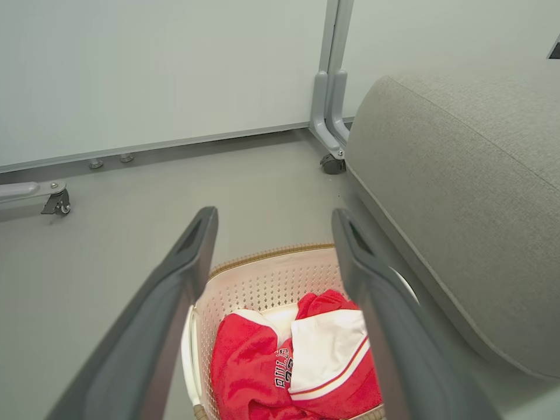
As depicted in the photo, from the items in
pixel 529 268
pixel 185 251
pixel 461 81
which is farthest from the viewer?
pixel 461 81

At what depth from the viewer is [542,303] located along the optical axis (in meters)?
0.33

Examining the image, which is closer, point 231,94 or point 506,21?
point 231,94

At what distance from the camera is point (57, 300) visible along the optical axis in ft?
1.72

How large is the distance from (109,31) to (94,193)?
1.306ft

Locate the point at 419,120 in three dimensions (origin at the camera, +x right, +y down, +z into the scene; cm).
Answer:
(23.3, -15.0, 48.0)

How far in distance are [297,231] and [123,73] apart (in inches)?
22.02

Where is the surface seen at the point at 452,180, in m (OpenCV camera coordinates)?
(0.252, -0.043, 0.421)

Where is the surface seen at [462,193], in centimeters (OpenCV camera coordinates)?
(25.8, -2.3, 40.9)

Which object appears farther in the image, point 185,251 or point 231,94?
point 231,94

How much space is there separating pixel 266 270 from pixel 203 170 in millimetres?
474

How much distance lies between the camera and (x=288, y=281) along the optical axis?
503 millimetres

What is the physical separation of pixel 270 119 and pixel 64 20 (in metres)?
0.55

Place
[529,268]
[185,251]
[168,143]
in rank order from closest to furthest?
1. [185,251]
2. [529,268]
3. [168,143]

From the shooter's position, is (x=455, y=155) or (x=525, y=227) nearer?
(x=525, y=227)

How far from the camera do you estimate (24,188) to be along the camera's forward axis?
1.998ft

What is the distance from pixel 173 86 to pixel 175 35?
120mm

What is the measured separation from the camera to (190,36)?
642mm

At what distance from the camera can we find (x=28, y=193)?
612 millimetres

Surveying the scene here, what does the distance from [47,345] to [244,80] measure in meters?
0.72

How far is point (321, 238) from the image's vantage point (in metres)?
0.68

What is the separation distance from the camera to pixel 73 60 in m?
0.58

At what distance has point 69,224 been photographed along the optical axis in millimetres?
655
